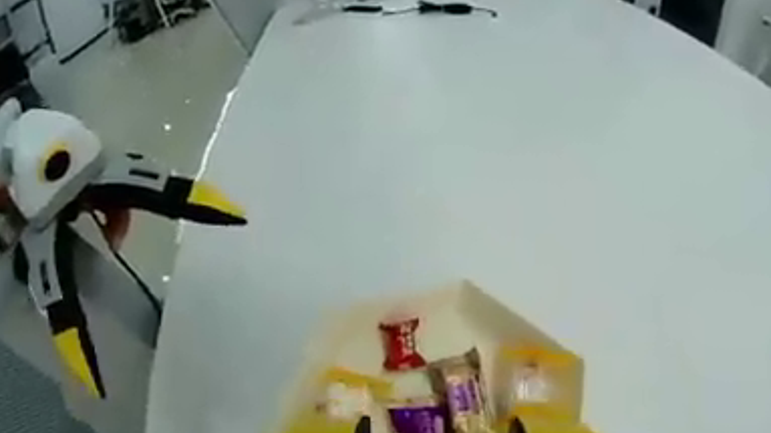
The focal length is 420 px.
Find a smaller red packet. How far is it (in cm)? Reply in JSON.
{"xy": [399, 331], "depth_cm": 31.2}
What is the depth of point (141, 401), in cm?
28.7
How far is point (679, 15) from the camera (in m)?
2.09
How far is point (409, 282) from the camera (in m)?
0.37
